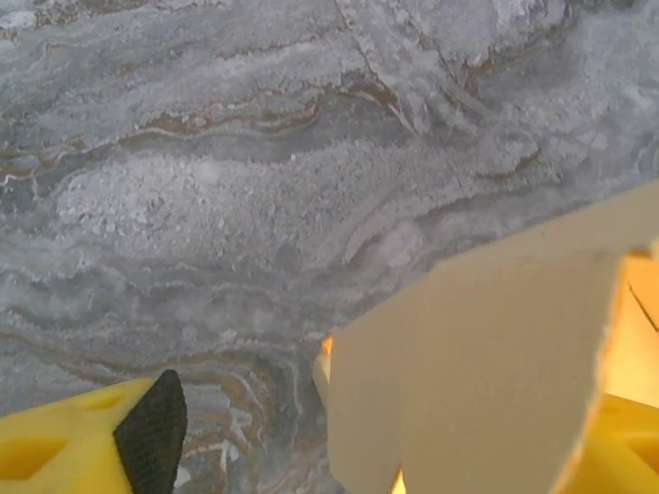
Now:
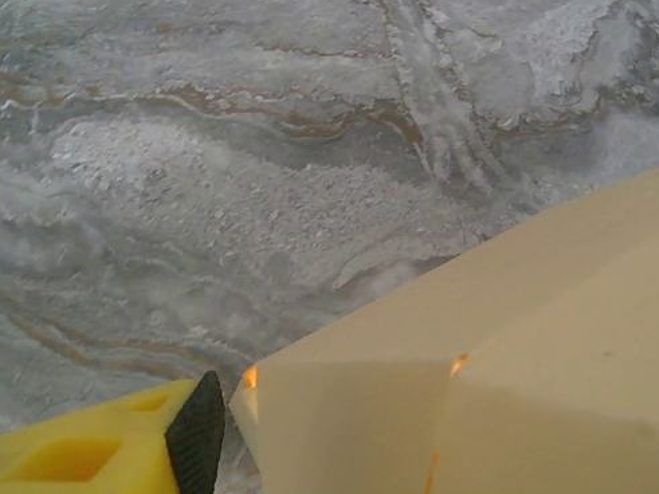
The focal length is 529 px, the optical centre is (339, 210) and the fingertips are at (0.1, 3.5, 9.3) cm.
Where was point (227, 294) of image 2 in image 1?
[246, 295]
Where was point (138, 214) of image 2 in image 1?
[148, 244]
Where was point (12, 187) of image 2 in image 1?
[32, 251]
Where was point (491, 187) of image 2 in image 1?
[475, 125]
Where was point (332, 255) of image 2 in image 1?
[335, 233]
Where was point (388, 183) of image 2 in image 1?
[373, 150]
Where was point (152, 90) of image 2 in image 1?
[131, 128]
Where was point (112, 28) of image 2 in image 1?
[80, 82]
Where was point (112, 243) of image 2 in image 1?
[131, 277]
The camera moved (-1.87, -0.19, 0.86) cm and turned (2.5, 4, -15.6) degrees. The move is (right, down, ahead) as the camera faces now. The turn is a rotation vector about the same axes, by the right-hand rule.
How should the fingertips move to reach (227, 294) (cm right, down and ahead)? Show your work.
In image 1: (246, 295)
Lens distortion: small
With the camera's turn undone = (246, 295) rotated by (-2.5, -4, 15.6) degrees = (184, 286)
Shift in x = 184 − 227 = -43 px
Pixels from centre = 184 − 339 = -155 px
Depth = (focal length × move right − pixels from centre × move ahead) / shift = (529 × (-1.87) − (-155) × 0.86) / (-43) = (-989.23 − (-133.3)) / (-43) = -855.93 / (-43) = 19.9 cm
Right of the camera = (x − centre x) × depth / focal length = (227 − 339) × 19.9 / 529 = -4.2 cm
Down from the camera = (y − centre y) × depth / focal length = (294 − 210) × 19.9 / 529 = 3.2 cm
From the fingertips = (right, down, depth) − fingertips = (-4.2, 3.2, 19.9) − (0.1, 3.5, 9.3) = (-4.3, -0.3, 10.6) cm
Would the fingertips close on that exact spot? no
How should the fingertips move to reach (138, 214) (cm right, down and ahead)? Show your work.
In image 1: (148, 244)
Lens distortion: small
With the camera's turn undone = (148, 244) rotated by (-2.5, -4, 15.6) degrees = (100, 209)
Shift in x = 100 − 138 = -38 px
Pixels from centre = 100 − 339 = -239 px
Depth = (focal length × move right − pixels from centre × move ahead) / shift = (529 × (-1.87) − (-239) × 0.86) / (-38) = (-989.23 − (-205.54)) / (-38) = -783.69 / (-38) = 20.6 cm
Right of the camera = (x − centre x) × depth / focal length = (138 − 339) × 20.6 / 529 = -7.8 cm
Down from the camera = (y − centre y) × depth / focal length = (214 − 210) × 20.6 / 529 = 0.2 cm
From the fingertips = (right, down, depth) − fingertips = (-7.8, 0.2, 20.6) − (0.1, 3.5, 9.3) = (-7.9, -3.3, 11.3) cm
Would the fingertips close on that exact spot? no
